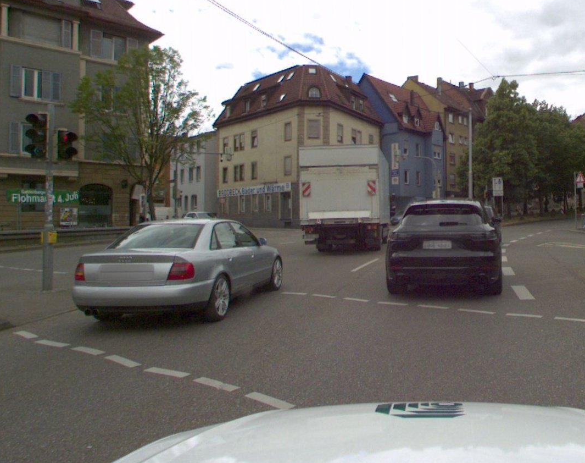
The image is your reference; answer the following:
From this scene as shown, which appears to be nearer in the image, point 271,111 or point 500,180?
point 500,180

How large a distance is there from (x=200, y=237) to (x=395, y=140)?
52590 millimetres

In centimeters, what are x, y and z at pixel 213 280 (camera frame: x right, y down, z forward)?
(-93, 62, 746)

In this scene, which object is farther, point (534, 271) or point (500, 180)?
point (500, 180)

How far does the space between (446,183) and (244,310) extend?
60.3 metres

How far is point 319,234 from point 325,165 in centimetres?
214

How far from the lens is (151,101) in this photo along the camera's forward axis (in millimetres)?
31899

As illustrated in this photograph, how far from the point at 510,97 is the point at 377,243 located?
3293 centimetres

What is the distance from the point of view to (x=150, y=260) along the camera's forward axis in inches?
256

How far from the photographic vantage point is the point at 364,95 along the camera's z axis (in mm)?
54540

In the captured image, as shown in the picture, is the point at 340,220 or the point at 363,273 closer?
the point at 363,273

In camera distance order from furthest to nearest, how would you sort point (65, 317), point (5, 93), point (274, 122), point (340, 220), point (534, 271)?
point (274, 122) > point (5, 93) > point (340, 220) > point (534, 271) > point (65, 317)

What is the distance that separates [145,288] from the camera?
6.48 metres

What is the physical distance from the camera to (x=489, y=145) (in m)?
44.1

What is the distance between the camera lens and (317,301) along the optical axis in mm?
8764

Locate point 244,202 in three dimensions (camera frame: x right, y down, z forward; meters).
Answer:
(-4.52, -3.18, 60.00)

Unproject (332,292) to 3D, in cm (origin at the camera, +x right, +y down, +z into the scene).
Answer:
(78, 106, 953)

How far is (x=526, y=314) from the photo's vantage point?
6.77 meters

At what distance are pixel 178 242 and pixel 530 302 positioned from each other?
5089 millimetres

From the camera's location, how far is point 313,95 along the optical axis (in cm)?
5205

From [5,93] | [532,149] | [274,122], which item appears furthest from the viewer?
[274,122]

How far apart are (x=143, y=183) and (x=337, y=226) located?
19.0 metres

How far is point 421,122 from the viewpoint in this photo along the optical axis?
201 feet
